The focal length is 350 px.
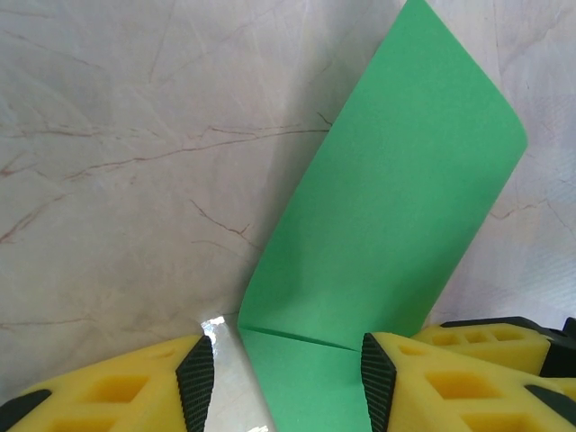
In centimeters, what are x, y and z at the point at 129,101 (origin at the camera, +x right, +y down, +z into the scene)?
(-3.1, -2.3, 7.0)

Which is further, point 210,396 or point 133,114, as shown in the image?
point 210,396

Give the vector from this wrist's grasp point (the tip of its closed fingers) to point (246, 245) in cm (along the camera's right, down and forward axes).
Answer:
(-1.0, -2.8, 0.0)

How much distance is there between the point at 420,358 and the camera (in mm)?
72

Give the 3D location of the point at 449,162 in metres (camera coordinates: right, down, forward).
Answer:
(0.064, -0.021, 0.135)

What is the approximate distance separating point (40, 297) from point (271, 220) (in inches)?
2.13

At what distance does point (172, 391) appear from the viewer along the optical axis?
64 mm

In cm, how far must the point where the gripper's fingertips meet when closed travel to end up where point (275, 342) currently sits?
1.4

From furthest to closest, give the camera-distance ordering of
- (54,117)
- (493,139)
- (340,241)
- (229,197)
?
(493,139)
(340,241)
(229,197)
(54,117)

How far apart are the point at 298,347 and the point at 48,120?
9.0 cm

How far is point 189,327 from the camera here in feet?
0.292

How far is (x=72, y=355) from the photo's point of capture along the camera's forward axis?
0.074 metres

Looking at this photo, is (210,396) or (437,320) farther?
(437,320)

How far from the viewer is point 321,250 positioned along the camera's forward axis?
108 millimetres

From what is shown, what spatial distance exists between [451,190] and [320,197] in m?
0.068

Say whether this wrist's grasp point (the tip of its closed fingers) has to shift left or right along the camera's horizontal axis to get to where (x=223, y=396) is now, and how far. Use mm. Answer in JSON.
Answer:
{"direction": "left", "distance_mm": 18}

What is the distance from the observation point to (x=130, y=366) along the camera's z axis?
0.231 feet

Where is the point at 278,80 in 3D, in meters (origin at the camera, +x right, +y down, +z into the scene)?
(-0.001, -0.034, 0.087)

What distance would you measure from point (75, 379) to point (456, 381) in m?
0.073

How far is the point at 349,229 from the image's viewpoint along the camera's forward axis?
4.44 inches

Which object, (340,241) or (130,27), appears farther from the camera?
(340,241)

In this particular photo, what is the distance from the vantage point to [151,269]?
0.263 ft

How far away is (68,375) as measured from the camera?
6.7cm

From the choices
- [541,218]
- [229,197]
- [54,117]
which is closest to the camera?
[54,117]

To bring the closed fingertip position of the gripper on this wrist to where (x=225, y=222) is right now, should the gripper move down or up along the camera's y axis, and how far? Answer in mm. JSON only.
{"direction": "up", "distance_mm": 34}

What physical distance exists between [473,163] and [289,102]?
0.310ft
